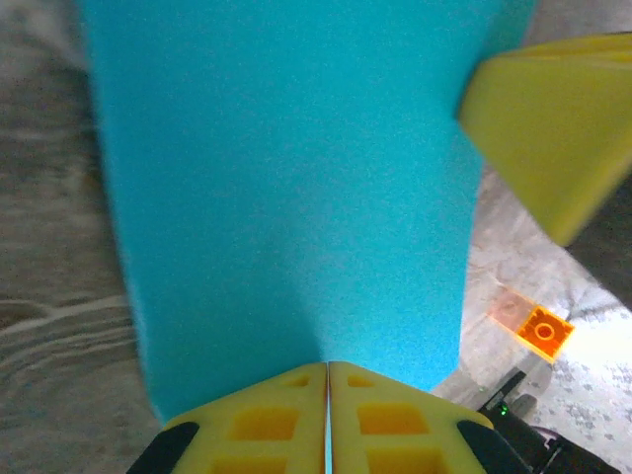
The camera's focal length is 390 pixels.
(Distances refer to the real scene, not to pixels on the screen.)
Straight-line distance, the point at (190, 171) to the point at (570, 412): 827 millimeters.
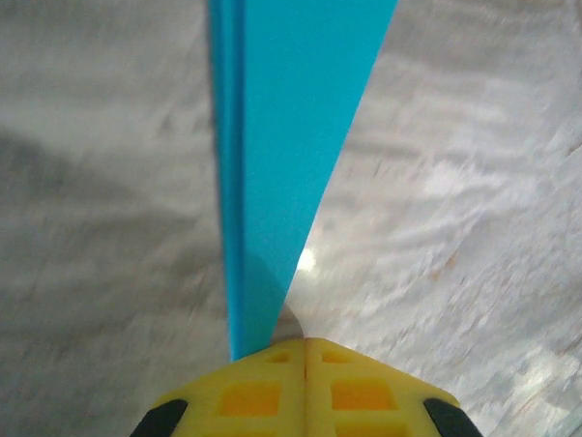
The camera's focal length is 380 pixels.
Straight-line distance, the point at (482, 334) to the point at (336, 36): 120 millimeters.
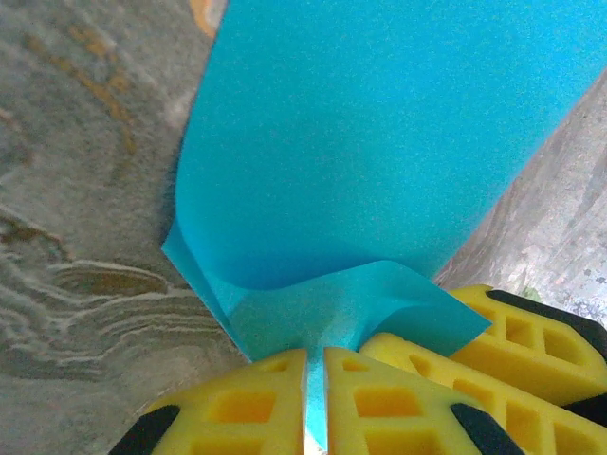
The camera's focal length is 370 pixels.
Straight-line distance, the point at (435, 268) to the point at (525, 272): 153 millimeters.
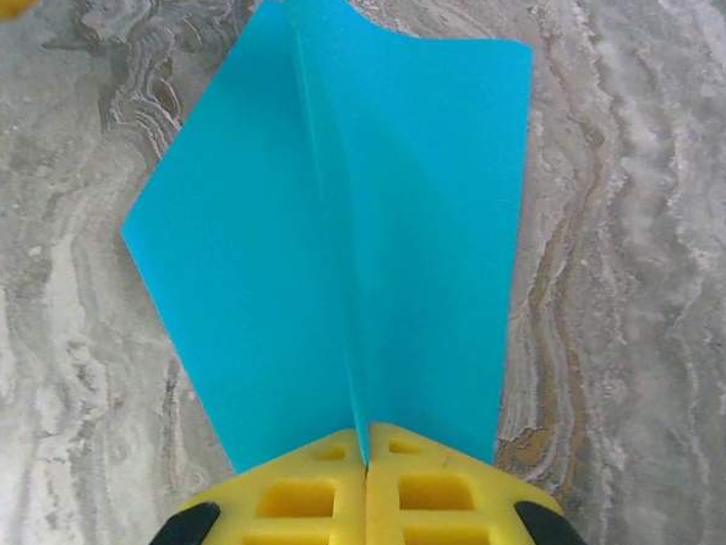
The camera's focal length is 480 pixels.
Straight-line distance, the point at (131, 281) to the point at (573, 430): 108 millimeters.
